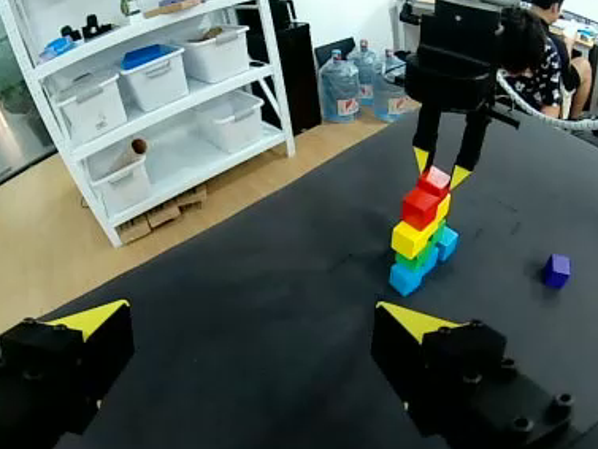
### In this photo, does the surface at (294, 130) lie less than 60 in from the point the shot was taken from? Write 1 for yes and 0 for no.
0

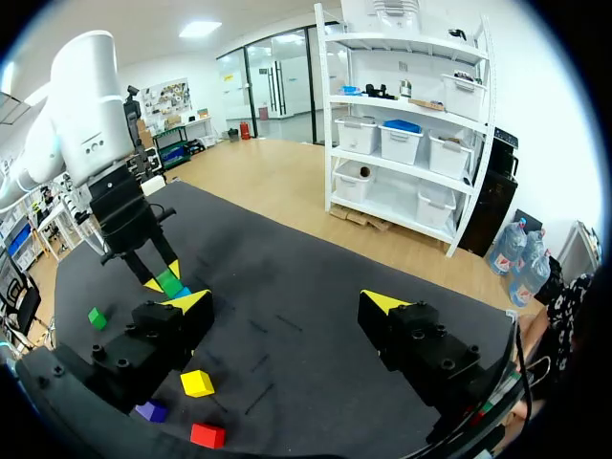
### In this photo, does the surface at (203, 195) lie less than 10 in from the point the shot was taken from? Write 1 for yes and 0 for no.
0

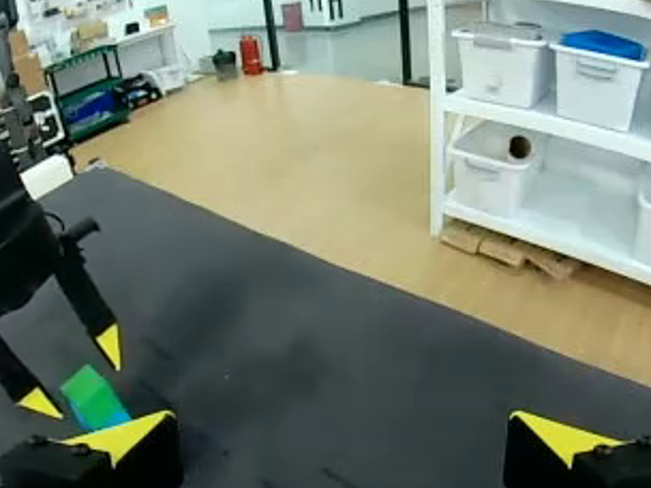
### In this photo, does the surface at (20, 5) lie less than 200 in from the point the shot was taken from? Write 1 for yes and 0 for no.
1

